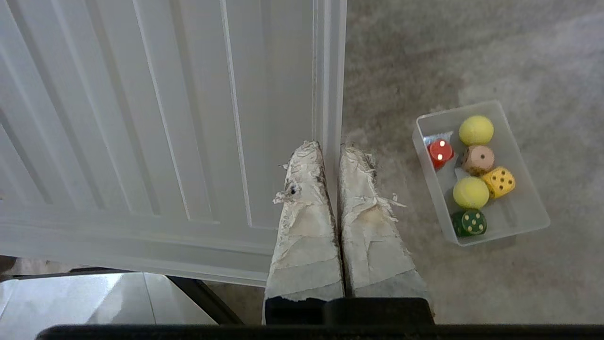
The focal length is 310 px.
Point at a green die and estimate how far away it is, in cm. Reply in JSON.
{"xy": [468, 220], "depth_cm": 58.8}
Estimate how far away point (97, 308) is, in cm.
40.7
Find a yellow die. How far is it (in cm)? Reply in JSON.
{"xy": [500, 180], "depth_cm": 60.0}
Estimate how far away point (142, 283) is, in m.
0.410
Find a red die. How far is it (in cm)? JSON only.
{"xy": [439, 148], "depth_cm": 62.2}
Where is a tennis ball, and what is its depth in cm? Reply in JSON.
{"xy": [470, 190], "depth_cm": 59.8}
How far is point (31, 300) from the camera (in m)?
0.415
